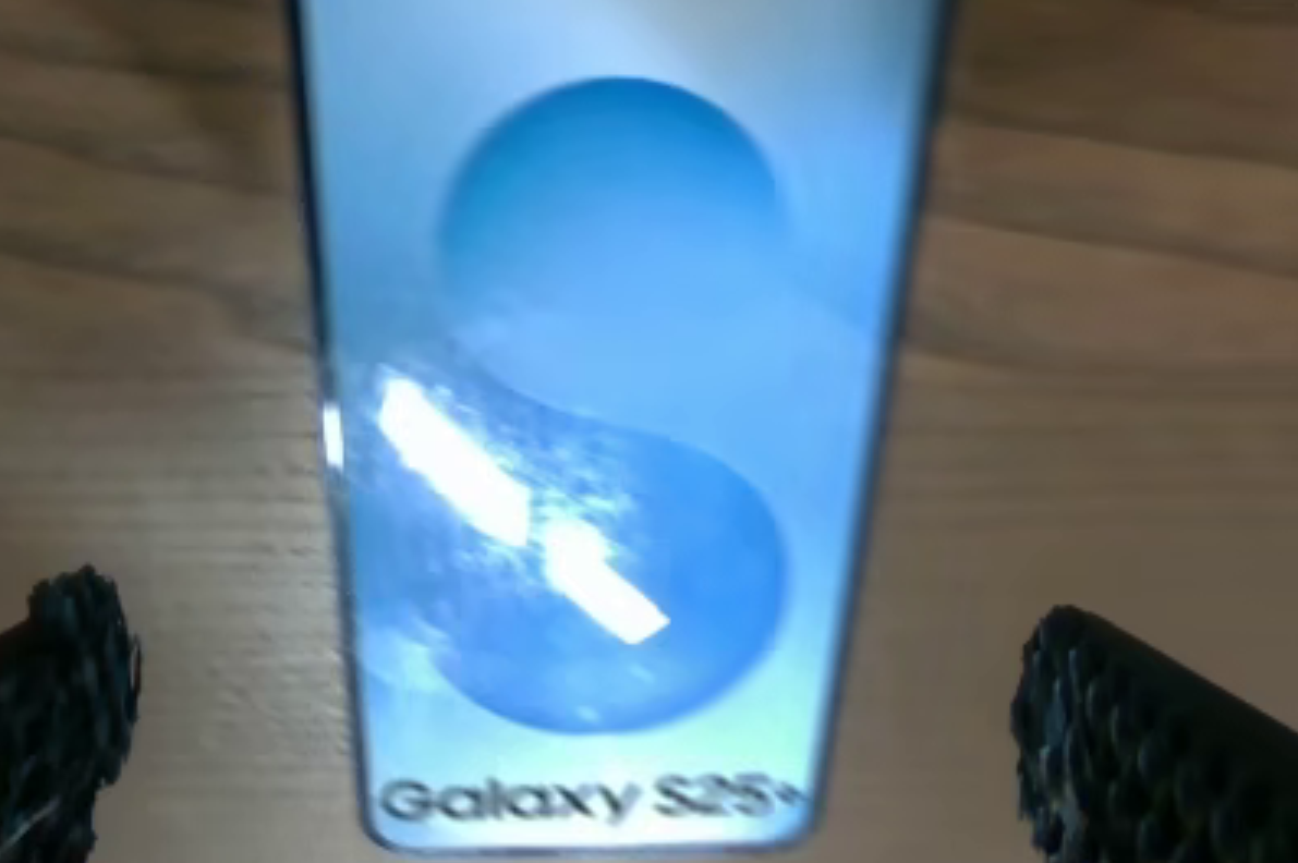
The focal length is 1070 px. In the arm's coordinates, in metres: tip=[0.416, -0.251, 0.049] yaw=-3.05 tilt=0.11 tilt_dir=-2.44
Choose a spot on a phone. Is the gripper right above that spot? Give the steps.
Phone: at (616, 331)
Spot straight below the gripper: (532, 411)
Gap right in the image ≈ 0.011 m
Gap up in the image ≈ 0.011 m
Image right, in the arm's axes = (cos(yaw), sin(yaw)) = (cos(-3.05), sin(-3.05)) = (-0.996, -0.091)
Image up, in the arm's axes = (-sin(yaw), cos(yaw)) = (0.091, -0.996)
Move = gap right × image right + gap up × image up = 0.011 × (-0.996, -0.091) + 0.011 × (0.091, -0.996) = (-0.010, -0.012) m
Goal = tip + move = (0.416, -0.251) + (-0.010, -0.012) = (0.406, -0.263) m
Distance to move = √((-0.010)² + (-0.012)²) = 0.016 m
Lined up (within 0.02 m)? 0.016 < 0.02, so yes
